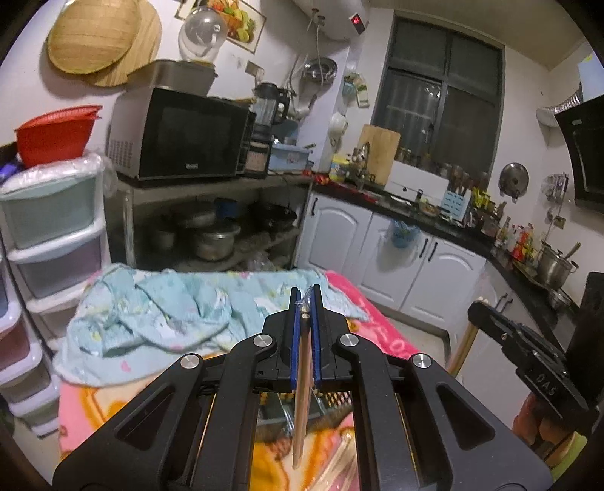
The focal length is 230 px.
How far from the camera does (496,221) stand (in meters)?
1.359

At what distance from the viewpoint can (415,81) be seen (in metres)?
1.581

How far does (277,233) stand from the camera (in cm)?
140.6

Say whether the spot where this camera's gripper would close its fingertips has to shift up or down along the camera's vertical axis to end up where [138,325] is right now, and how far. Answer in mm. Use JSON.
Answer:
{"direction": "down", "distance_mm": 124}

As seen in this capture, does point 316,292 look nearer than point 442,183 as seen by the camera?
Yes

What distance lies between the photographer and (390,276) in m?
1.437

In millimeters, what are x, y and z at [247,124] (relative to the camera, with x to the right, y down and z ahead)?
(-203, -436, 780)

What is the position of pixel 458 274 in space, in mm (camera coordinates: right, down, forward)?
(995, 207, 1220)

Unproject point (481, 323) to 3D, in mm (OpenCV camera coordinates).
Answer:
(140, 64, 132)

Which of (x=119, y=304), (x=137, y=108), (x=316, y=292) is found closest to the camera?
(x=316, y=292)

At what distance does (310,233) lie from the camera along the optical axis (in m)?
1.603

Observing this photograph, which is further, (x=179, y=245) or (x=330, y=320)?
(x=179, y=245)

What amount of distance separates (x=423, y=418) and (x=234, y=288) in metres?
0.565

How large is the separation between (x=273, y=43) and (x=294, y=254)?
1.475 meters

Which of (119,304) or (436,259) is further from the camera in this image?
(436,259)

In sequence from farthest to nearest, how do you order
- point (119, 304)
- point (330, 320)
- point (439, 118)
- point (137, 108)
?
point (439, 118)
point (137, 108)
point (119, 304)
point (330, 320)

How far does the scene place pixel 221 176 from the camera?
0.770m

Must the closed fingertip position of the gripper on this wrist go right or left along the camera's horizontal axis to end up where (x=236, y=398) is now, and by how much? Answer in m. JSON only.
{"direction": "left", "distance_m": 0.018}

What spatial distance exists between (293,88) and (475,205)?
5.463 ft

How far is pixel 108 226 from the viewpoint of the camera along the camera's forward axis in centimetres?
71.9

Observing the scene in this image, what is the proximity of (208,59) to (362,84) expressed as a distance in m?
1.341

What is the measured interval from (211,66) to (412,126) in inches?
72.06

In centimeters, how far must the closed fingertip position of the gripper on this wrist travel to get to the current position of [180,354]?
36.8

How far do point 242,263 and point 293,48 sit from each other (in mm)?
1492

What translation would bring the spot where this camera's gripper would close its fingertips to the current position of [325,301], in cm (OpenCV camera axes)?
(6.8, 13.5, 51.5)

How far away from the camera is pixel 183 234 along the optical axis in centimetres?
91.8

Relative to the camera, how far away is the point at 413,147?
1.753m
